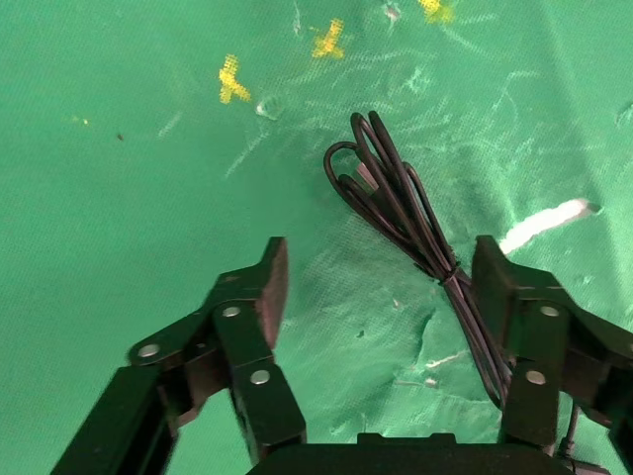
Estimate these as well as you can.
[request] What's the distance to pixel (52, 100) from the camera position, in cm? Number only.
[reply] 18.3
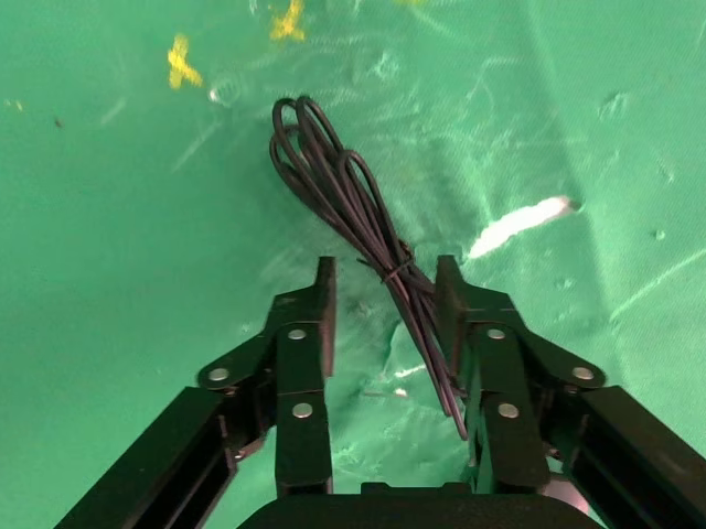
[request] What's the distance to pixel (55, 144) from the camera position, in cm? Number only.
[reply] 18.1
